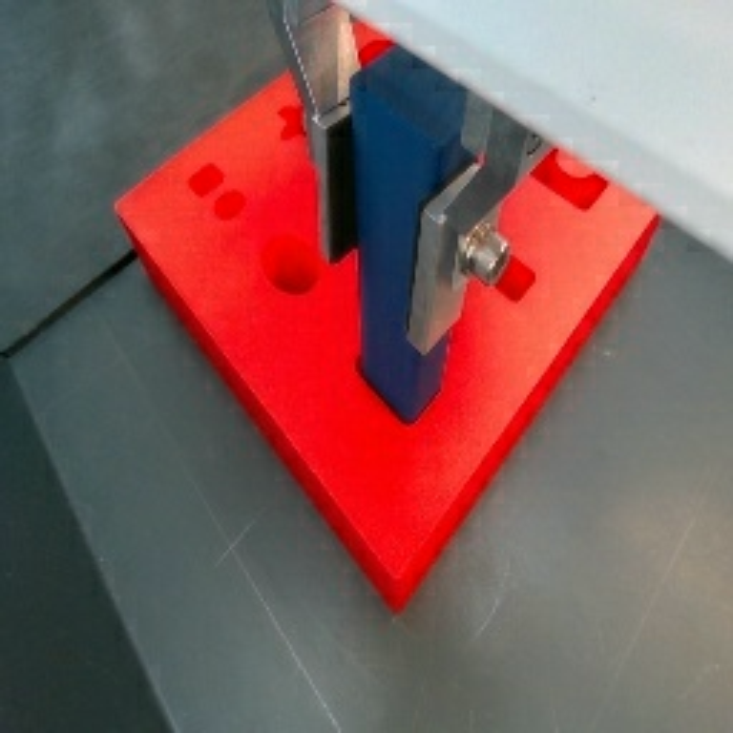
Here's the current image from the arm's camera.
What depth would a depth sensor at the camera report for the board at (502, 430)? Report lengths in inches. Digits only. 7.4
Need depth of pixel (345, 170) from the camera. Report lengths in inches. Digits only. 5.4
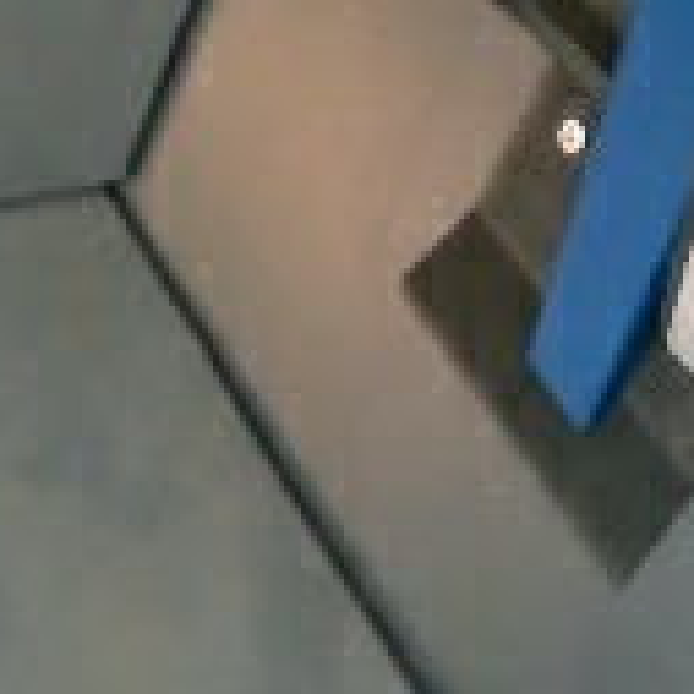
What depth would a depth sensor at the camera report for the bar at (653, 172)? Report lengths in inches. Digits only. 8.6
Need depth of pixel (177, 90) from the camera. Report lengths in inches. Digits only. 17.8
